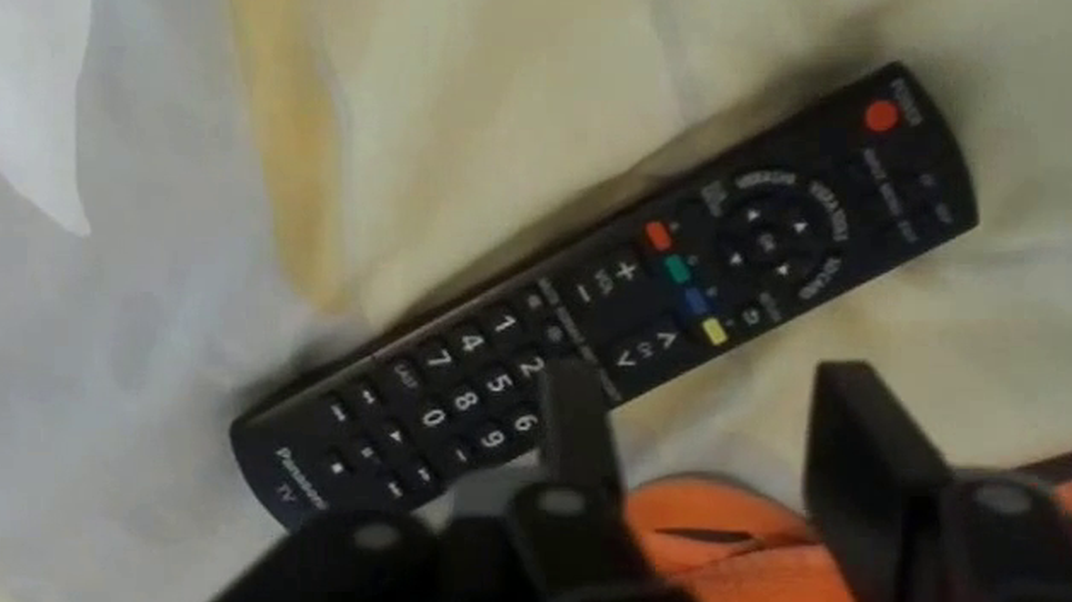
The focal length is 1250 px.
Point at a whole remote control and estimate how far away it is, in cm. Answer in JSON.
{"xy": [606, 290], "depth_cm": 33.2}
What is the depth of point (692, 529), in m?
0.356
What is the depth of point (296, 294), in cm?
34.7
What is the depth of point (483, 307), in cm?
33.6
